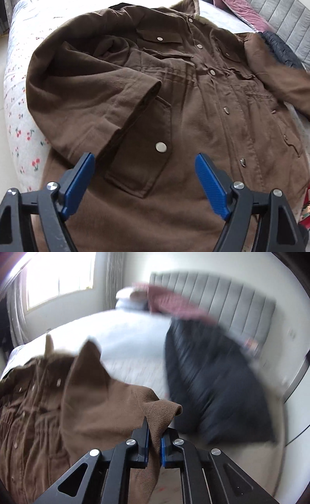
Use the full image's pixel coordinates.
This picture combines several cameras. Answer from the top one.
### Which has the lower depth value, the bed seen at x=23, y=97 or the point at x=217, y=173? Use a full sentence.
Measured from the camera, the closer of the bed seen at x=23, y=97 and the point at x=217, y=173 is the point at x=217, y=173.

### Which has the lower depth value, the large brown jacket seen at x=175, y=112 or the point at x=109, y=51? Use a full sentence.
Measured from the camera, the closer of the large brown jacket seen at x=175, y=112 and the point at x=109, y=51 is the large brown jacket seen at x=175, y=112.

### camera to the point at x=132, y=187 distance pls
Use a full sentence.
Measured from the camera, the point at x=132, y=187 is 15.5 cm away.

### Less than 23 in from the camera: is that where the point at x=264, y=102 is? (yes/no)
yes

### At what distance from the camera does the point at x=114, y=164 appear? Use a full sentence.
The range from the camera to the point at x=114, y=164 is 15.9 cm.

